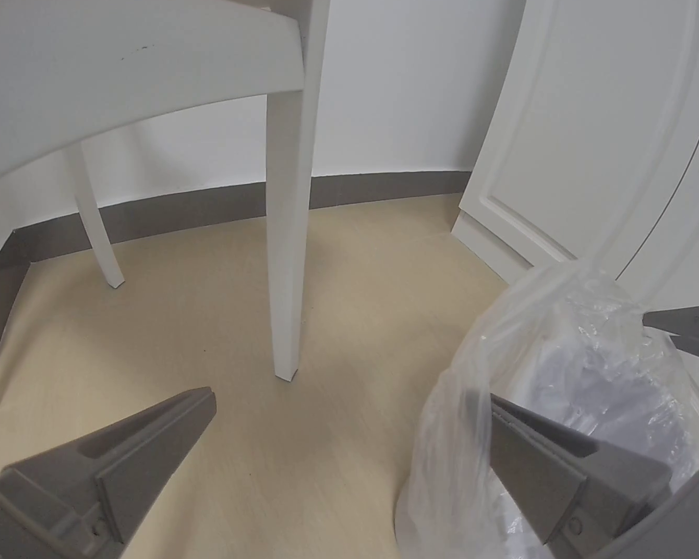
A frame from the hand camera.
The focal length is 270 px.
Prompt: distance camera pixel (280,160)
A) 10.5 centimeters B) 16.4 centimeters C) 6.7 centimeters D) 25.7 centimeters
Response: B)

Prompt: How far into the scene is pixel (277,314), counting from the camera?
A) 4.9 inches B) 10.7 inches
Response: B)

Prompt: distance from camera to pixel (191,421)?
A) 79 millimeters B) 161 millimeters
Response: A)

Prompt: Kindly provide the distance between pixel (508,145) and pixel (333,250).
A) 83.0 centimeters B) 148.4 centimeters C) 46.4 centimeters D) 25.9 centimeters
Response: C)

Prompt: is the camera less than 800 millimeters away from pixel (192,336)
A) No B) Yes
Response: B)

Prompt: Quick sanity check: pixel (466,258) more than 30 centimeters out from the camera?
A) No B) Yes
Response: B)

